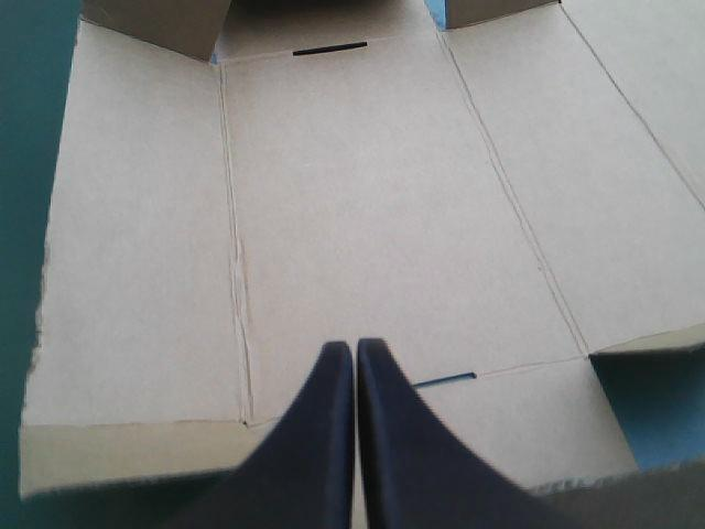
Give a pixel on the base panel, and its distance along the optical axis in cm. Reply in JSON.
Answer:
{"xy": [364, 198], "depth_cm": 35.2}

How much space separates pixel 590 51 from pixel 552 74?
0.140 feet

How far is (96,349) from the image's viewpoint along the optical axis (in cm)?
26.8

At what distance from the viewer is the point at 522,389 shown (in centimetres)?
28.4

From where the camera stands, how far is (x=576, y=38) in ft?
1.42

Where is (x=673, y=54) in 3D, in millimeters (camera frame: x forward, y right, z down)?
(421, 248, -140)

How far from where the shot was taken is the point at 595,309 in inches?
12.12

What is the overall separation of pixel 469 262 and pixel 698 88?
0.23 meters

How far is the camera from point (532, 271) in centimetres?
32.1

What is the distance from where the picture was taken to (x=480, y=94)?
1.318ft

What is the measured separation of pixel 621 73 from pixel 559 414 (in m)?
0.27

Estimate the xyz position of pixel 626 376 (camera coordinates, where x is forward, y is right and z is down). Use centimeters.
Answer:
(28.7, 14.4, 7.3)

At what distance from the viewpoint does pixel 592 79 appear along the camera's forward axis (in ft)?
1.34

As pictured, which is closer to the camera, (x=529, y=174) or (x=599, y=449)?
(x=599, y=449)

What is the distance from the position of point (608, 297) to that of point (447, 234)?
0.10 meters

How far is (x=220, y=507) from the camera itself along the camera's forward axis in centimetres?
6.2

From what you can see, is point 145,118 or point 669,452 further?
point 145,118

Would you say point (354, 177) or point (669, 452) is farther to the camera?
point (354, 177)
